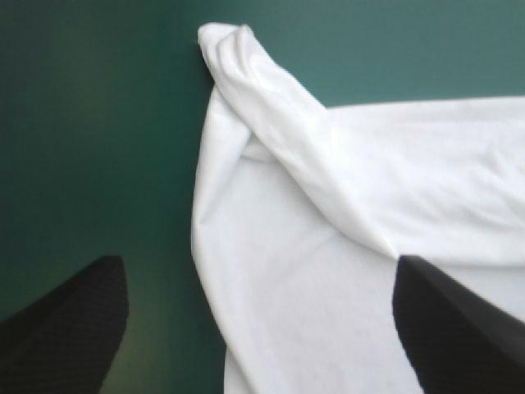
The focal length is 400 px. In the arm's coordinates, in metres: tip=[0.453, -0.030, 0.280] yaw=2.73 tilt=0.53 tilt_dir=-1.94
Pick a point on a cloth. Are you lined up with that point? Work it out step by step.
Cloth: at (344, 245)
Where the gripper would land: (268, 259)
Error right in the image ≈ 0.060 m
Error up in the image ≈ 0.009 m
Image right, in the arm's axes = (cos(yaw), sin(yaw)) = (cos(2.73), sin(2.73)) = (-0.916, 0.400)
Image up, in the arm's axes = (-sin(yaw), cos(yaw)) = (-0.400, -0.916)
Move = error right × image right + error up × image up = 0.060 × (-0.916, 0.400) + 0.009 × (-0.400, -0.916) = (-0.059, 0.016) m
New position = tip + move = (0.453, -0.030) + (-0.059, 0.016) = (0.394, -0.014) m
Length of the move = √((-0.059)² + 0.016²) = 0.061 m
Lined up (within 0.02 m)? 0.061 ≥ 0.02, so no
